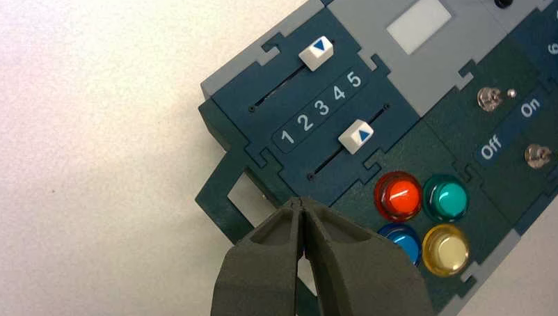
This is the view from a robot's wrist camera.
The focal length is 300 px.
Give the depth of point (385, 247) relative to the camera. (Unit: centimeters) 8 cm
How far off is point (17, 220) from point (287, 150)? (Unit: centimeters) 23 cm
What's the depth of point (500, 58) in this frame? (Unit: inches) 9 in
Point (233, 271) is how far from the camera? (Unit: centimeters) 7 cm
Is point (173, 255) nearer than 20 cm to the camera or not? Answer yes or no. no
